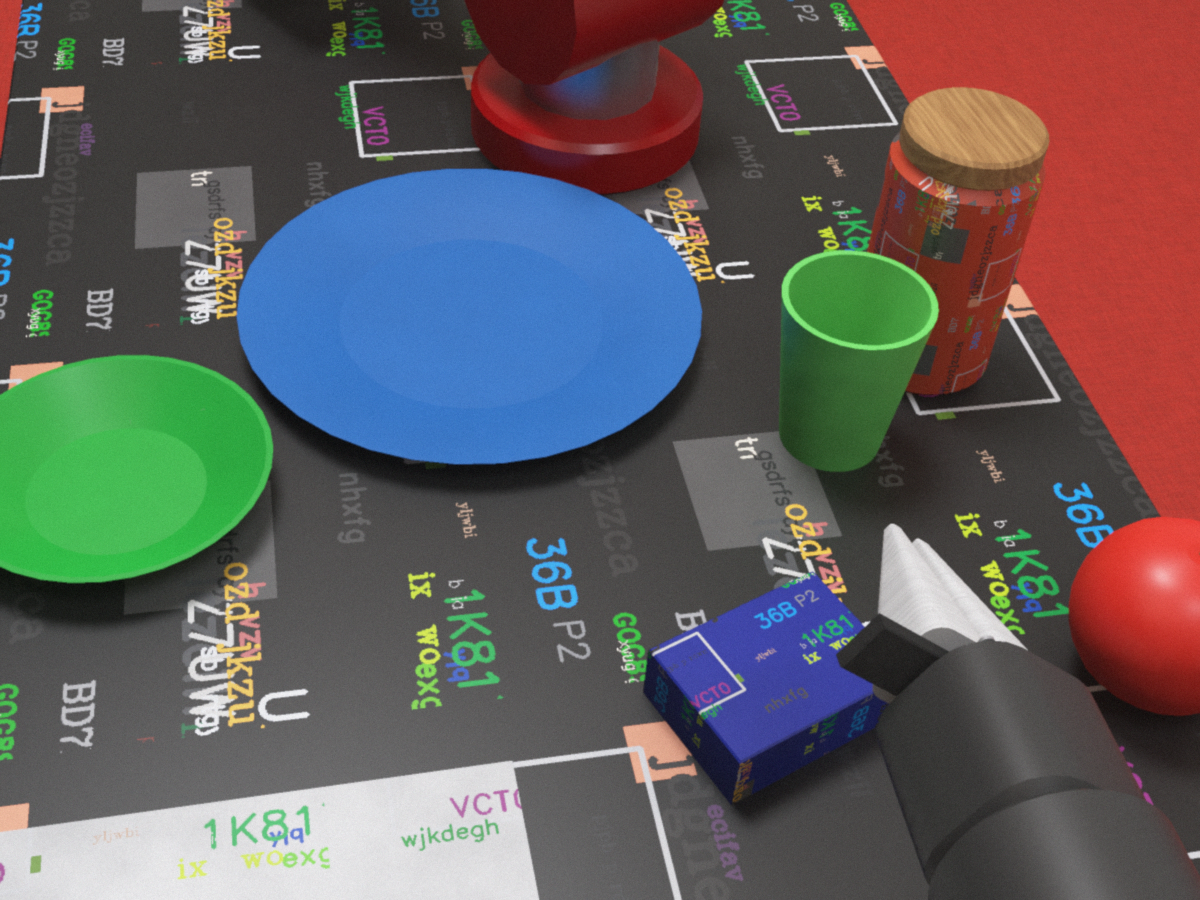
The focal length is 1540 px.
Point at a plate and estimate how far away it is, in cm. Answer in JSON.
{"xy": [469, 316], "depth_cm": 80.9}
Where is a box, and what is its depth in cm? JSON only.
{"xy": [763, 687], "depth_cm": 61.5}
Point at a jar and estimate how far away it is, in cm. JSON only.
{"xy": [961, 219], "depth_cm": 70.8}
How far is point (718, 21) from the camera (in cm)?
105.3
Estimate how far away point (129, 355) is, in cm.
74.5
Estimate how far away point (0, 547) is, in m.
0.66
